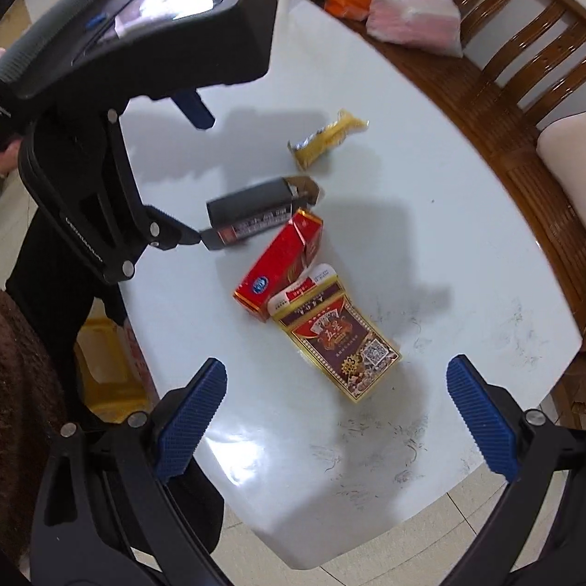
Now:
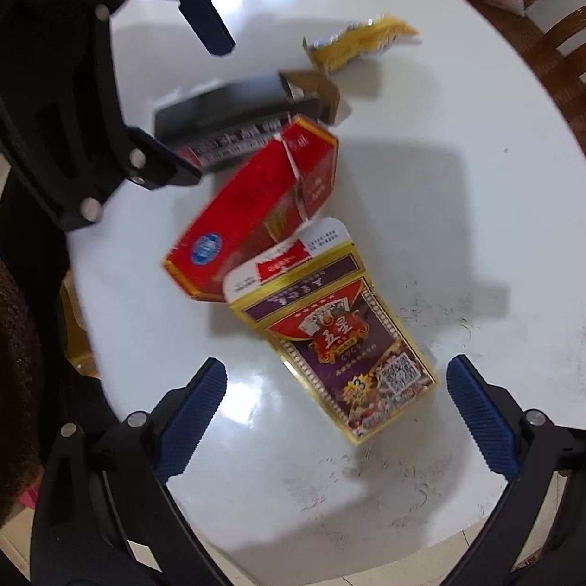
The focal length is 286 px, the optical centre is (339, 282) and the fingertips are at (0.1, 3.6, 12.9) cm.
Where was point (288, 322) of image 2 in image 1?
[304, 326]
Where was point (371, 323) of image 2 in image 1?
[353, 323]
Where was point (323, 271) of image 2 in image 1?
[323, 292]
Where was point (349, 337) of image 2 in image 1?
[341, 333]
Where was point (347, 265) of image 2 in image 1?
[335, 288]
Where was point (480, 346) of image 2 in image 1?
[429, 335]
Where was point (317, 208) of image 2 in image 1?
[311, 259]
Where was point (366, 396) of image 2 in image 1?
[356, 368]
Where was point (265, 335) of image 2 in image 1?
[291, 336]
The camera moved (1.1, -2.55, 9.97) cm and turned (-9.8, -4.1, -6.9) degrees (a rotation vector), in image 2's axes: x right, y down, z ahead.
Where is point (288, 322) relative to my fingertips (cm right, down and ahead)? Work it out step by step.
In image 1: (304, 326)
Lens distortion: small
Corrected for the turn = (304, 326) rotated by (9.8, 4.1, 6.9) degrees = (323, 273)
Parallax in y = 273 - 322 = -49 px
Pixels from centre = 273 - 282 = -9 px
Depth = (focal length * move down - pixels from centre * move ahead) / parallax = (286 * (-2.55) - (-9) * 9.97) / (-49) = (-729.3 - (-89.73)) / (-49) = -639.57 / (-49) = 13.1 cm
Right of the camera = (x - centre x) * depth / focal length = (288 - 339) * 13.1 / 286 = -2.3 cm
Down from the camera = (y - centre y) * depth / focal length = (322 - 282) * 13.1 / 286 = 1.8 cm
Offset = (right, down, depth) - fingertips = (-2.3, 1.8, 13.1) - (0.1, 3.6, 12.9) = (-2.4, -1.8, 0.2) cm
Between the fingers? maybe
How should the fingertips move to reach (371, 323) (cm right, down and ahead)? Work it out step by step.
In image 1: (353, 323)
Lens distortion: small
Corrected for the turn = (353, 323) rotated by (9.8, 4.1, 6.9) degrees = (371, 277)
Parallax in y = 277 - 323 = -46 px
Pixels from centre = 277 - 282 = -5 px
Depth = (focal length * move down - pixels from centre * move ahead) / parallax = (286 * (-2.55) - (-5) * 9.97) / (-46) = (-729.3 - (-49.85)) / (-46) = -679.45 / (-46) = 14.8 cm
Right of the camera = (x - centre x) * depth / focal length = (371 - 339) * 14.8 / 286 = 1.7 cm
Down from the camera = (y - centre y) * depth / focal length = (323 - 282) * 14.8 / 286 = 2.1 cm
Offset = (right, down, depth) - fingertips = (1.7, 2.1, 14.8) - (0.1, 3.6, 12.9) = (1.6, -1.5, 1.9) cm
Between the fingers? no
